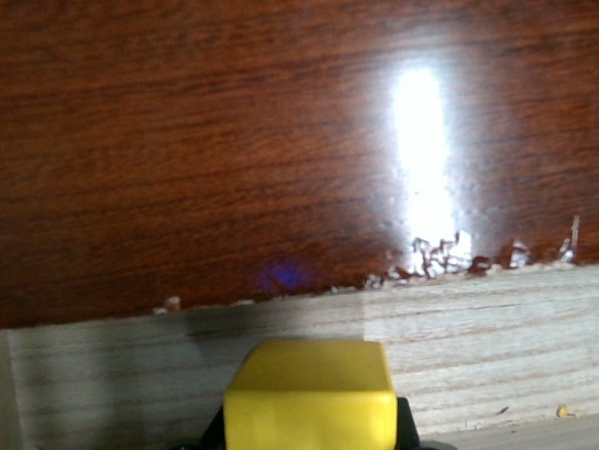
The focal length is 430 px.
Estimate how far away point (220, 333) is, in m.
0.176
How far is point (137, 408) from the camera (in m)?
0.174
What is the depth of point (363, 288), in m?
0.092
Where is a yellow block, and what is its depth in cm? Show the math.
Location: (309, 407)
Opposite edges: (226, 434), (395, 434)
Apparent span = 395 - 226 = 169 px
Real span ≈ 4.7 cm
Distance from the camera = focal length · real span / apparent span = 430 · 4.7 / 169 = 12.0 cm
